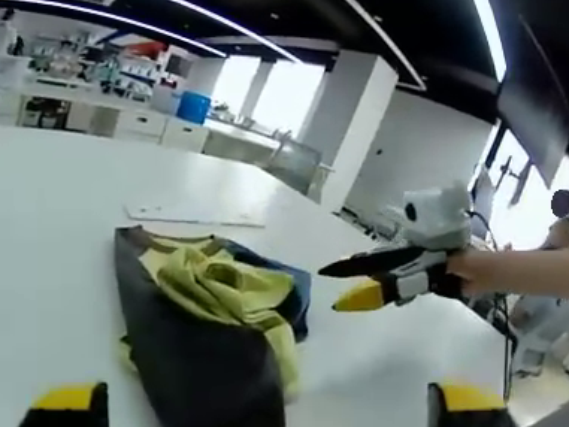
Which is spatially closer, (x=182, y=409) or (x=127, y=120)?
(x=182, y=409)

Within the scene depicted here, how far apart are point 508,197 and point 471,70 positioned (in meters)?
2.654

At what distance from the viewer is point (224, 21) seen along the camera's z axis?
16.018ft

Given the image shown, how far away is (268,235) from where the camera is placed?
24.47 inches

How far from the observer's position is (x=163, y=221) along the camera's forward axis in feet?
1.594

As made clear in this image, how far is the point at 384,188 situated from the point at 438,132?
1.407m

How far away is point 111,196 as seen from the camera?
1.623ft

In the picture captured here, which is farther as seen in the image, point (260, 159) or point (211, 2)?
point (211, 2)

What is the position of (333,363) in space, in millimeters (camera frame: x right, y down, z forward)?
(57, 165, 318)

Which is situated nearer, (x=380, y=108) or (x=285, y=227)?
(x=285, y=227)

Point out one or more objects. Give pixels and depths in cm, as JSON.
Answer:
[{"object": "pale flat strip", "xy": [196, 215], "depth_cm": 56.0}]

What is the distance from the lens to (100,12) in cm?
472.0

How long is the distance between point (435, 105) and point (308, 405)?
18.585 ft

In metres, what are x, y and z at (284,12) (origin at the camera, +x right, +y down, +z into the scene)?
(0.048, -3.155, 4.189)

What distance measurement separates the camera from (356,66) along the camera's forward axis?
4456 millimetres

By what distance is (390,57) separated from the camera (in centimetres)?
427.7

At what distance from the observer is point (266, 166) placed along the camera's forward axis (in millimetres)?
3264

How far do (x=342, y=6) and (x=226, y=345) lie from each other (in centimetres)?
426.8
